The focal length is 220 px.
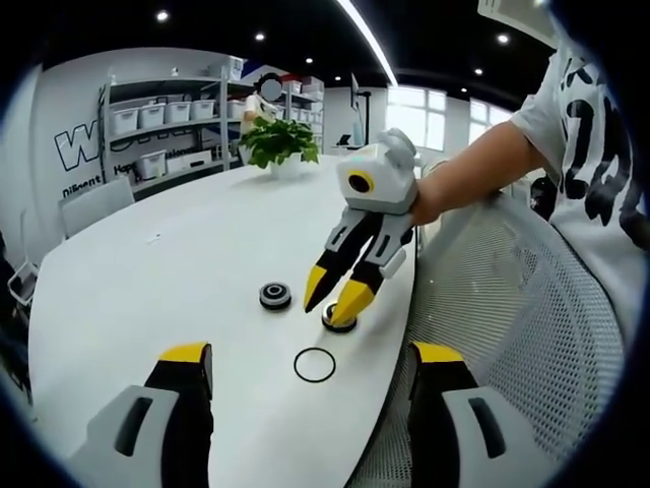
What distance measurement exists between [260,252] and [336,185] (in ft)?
1.836

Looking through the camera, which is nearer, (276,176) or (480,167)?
(480,167)

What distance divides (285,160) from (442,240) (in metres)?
0.758

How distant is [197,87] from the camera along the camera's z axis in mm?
1785

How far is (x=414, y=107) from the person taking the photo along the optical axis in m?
4.284

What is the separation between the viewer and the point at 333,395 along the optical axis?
176 millimetres

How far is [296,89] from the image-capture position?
10.283 feet

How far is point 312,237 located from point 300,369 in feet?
0.962

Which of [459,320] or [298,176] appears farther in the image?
[298,176]

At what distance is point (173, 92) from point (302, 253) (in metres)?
2.870

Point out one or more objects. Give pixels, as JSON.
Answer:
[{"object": "T-shirt", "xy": [584, 113]}]

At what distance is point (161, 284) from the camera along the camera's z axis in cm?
29.9

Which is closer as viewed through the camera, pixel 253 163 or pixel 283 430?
pixel 283 430

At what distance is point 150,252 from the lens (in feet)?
1.259

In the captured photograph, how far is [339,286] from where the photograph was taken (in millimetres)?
322

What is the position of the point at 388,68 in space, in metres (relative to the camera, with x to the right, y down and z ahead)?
(1.402, -3.767, 3.164)

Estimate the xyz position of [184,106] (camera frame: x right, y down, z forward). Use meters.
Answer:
(-1.423, -1.481, 1.529)

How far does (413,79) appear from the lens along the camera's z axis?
12.274 ft
